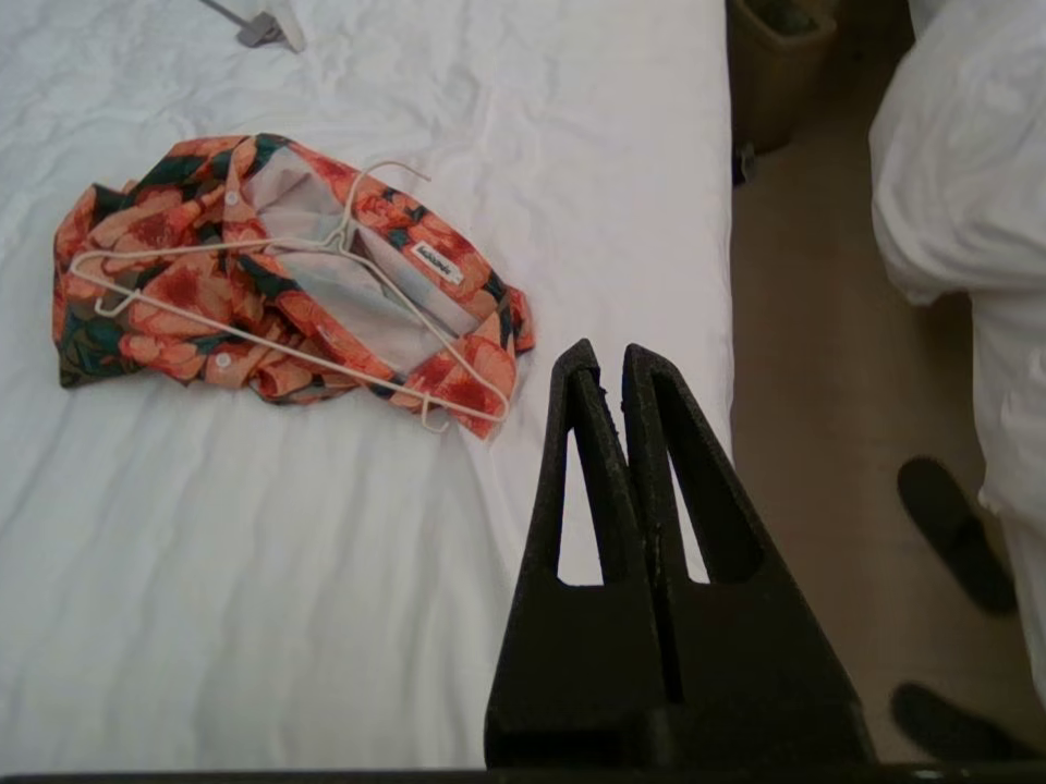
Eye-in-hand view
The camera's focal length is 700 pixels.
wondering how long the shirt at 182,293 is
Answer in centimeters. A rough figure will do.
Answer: 42 centimeters
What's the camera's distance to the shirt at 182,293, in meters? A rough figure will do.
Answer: 0.59 meters
